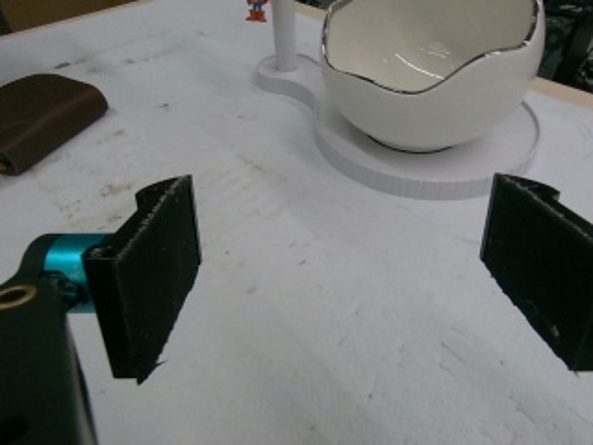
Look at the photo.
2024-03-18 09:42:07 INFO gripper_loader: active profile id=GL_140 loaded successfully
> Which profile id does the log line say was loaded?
The log line says the profile id is GL_140.
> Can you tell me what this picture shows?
Two black gripper fingers reach over a scuffed white table holding a glossy bowl on a round white base, with a brown leather-like item off to the left.
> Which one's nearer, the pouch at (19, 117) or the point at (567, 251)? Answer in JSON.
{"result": "point at (567, 251)"}
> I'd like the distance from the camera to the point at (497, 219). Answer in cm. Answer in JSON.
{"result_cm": 10.3}
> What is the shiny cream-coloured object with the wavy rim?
A bowl
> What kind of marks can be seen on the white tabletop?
The tabletop has scattered brownish smudges and small dark specks.
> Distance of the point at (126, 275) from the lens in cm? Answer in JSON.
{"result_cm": 7.5}
